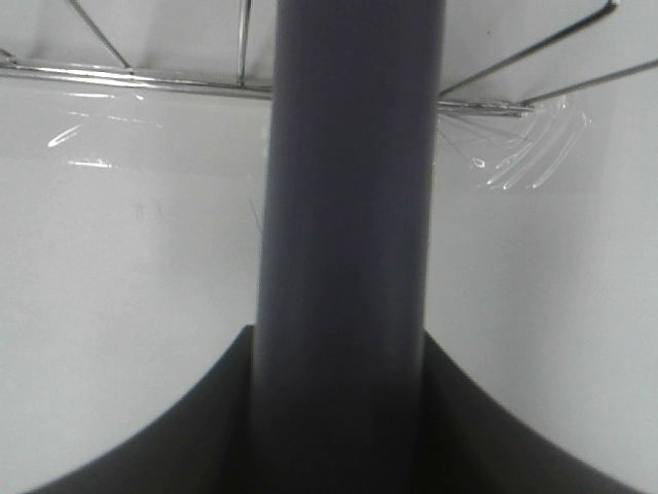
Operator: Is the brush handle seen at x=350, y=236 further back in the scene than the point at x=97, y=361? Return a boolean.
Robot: False
